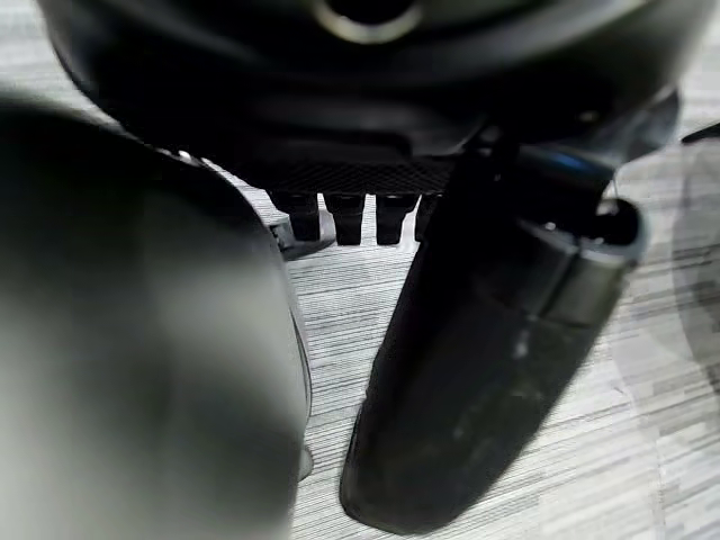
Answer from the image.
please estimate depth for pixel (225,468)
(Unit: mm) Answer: Roughly 92 mm.
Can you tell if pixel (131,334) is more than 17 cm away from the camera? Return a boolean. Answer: False
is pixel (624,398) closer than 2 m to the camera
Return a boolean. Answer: True
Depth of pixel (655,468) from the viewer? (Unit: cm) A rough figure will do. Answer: Roughly 78 cm.
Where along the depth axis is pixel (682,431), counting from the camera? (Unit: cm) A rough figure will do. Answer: Roughly 81 cm.
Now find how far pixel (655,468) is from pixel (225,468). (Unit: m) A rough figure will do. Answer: Roughly 1.03 m.
